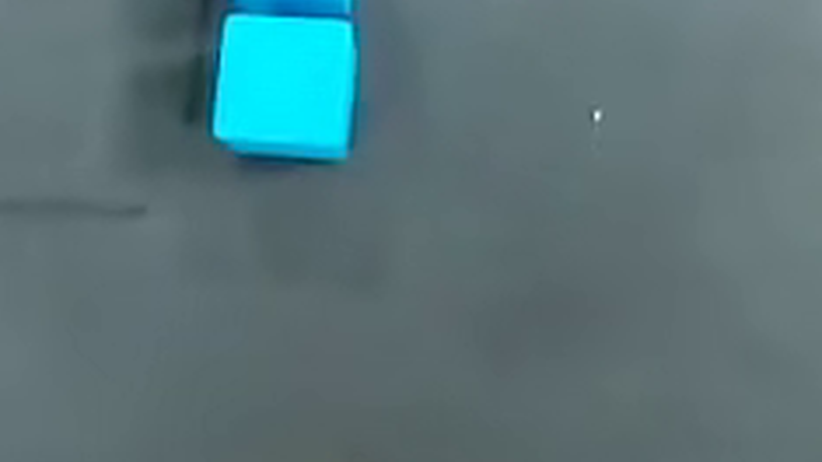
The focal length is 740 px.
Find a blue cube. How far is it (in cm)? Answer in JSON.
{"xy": [285, 68], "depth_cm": 16.2}
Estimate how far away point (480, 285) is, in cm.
19.6
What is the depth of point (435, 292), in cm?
19.6
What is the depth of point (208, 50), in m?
0.190
